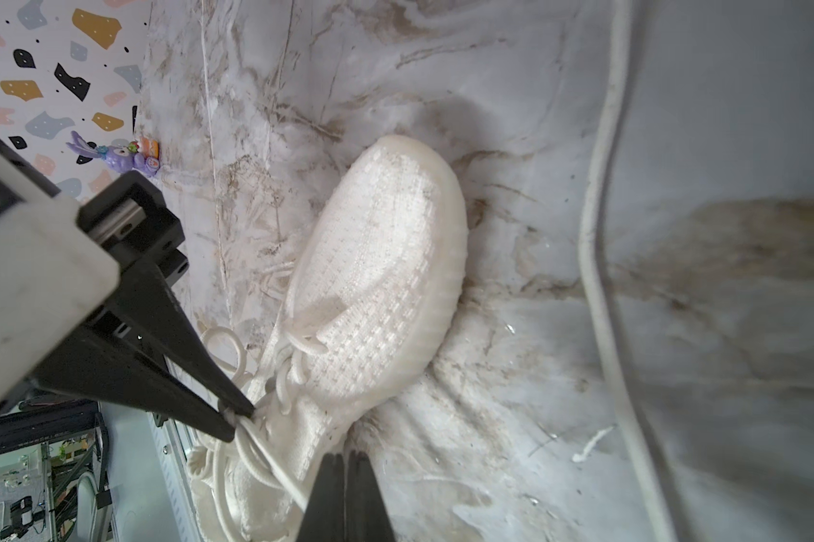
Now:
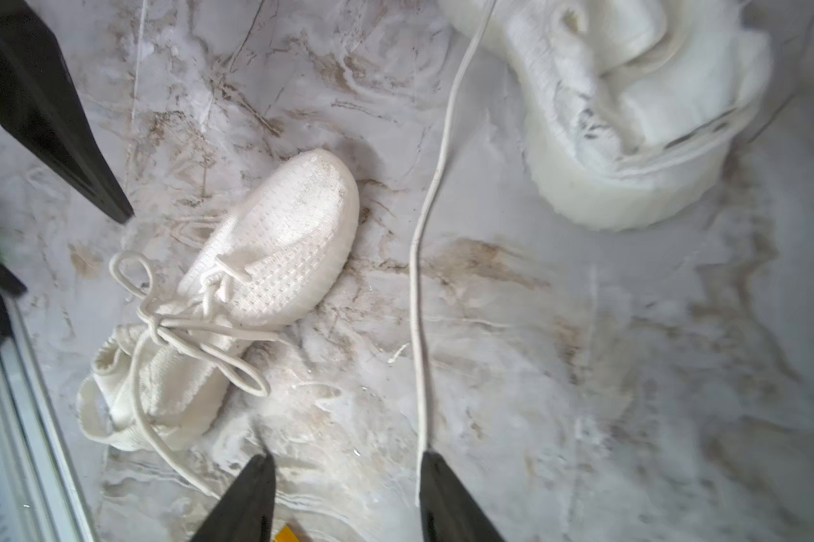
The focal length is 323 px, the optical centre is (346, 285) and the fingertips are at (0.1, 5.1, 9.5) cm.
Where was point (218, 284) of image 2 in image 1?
[290, 361]
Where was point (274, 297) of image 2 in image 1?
[361, 368]
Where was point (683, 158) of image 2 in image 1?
out of view
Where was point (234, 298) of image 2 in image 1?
[312, 377]
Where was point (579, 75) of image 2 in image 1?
out of view
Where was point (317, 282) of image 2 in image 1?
[420, 336]
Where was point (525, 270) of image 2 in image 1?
out of view
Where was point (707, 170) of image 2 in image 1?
out of view
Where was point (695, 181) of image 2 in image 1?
out of view
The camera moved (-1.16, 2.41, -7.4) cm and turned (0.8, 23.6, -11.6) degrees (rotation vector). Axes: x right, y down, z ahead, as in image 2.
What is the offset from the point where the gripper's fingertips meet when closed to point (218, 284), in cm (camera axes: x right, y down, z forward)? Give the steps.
Match in image 1: (290, 361)
Lens distortion: small
Without the rotation = (290, 361) rotated by (-0.8, -23.6, 11.6) degrees = (114, 350)
Parallax in x = 114 − 218 = -104 px
Pixels from centre = 114 − 346 = -232 px
Depth = (focal length × move right − pixels from centre × move ahead) ÷ parallax = (323 × (-1.16) − (-232) × (-7.4)) ÷ (-104) = (-374.68 − 1716.8) ÷ (-104) = -2091.48 ÷ (-104) = 20.1 cm
Right of the camera = (x − centre x) × depth ÷ focal length = (218 − 346) × 20.1 ÷ 323 = -8.0 cm
Down from the camera = (y − centre y) × depth ÷ focal length = (284 − 285) × 20.1 ÷ 323 = -0.1 cm
From the fingertips = (right, down, depth) − fingertips = (-8.0, -0.1, 20.1) − (0.1, 5.1, 9.5) = (-8.1, -5.2, 10.6) cm
Between the fingers? no
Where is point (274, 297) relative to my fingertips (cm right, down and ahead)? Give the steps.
Match in image 1: (361, 368)
Lens distortion: small
Without the rotation = (361, 368) rotated by (-0.8, -23.6, 11.6) degrees = (203, 367)
Parallax in x = 203 − 274 = -71 px
Pixels from centre = 203 − 346 = -143 px
Depth = (focal length × move right − pixels from centre × move ahead) ÷ parallax = (323 × (-1.16) − (-143) × (-7.4)) ÷ (-71) = (-374.68 − 1058.2) ÷ (-71) = -1432.88 ÷ (-71) = 20.2 cm
Right of the camera = (x − centre x) × depth ÷ focal length = (274 − 346) × 20.2 ÷ 323 = -4.5 cm
Down from the camera = (y − centre y) × depth ÷ focal length = (297 − 285) × 20.2 ÷ 323 = 0.8 cm
From the fingertips = (right, down, depth) − fingertips = (-4.5, 0.8, 20.2) − (0.1, 5.1, 9.5) = (-4.6, -4.3, 10.7) cm
Between the fingers? no
